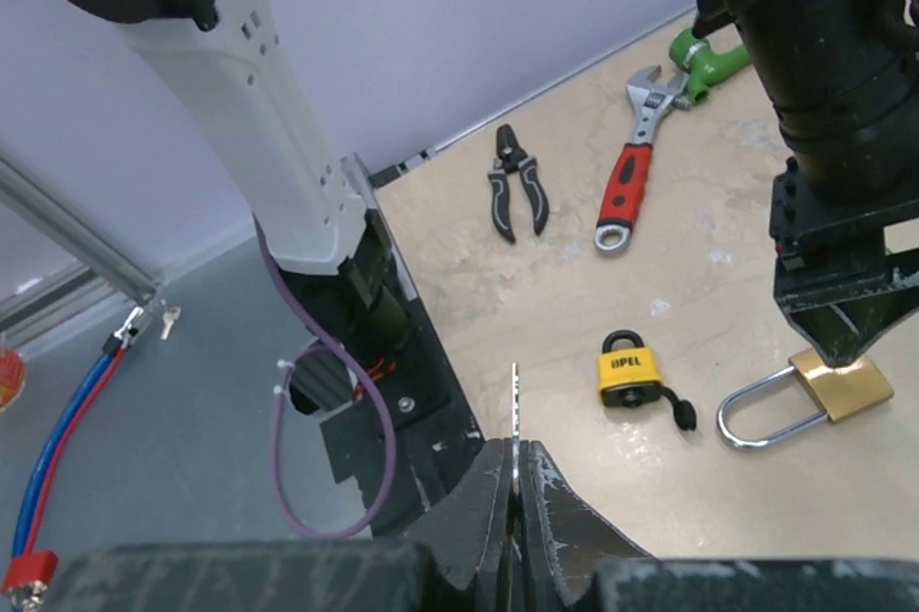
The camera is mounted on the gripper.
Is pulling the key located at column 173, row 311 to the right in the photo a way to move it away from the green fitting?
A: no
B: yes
A
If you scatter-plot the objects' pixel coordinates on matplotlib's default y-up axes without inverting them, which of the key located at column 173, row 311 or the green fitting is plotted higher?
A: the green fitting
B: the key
B
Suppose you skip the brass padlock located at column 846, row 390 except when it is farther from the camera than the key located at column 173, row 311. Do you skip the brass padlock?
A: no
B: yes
B
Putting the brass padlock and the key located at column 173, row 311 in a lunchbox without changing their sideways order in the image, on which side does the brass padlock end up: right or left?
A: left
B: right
B
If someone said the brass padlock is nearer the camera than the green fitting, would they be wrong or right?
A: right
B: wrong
A
